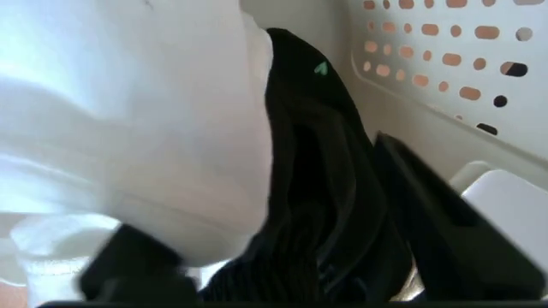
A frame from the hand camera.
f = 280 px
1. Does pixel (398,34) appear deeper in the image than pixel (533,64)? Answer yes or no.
yes
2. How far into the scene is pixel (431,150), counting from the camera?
about 13.9 inches
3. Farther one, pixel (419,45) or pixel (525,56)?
pixel (419,45)
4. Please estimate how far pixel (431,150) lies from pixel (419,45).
about 6.1 inches
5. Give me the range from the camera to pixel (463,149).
about 13.0 inches
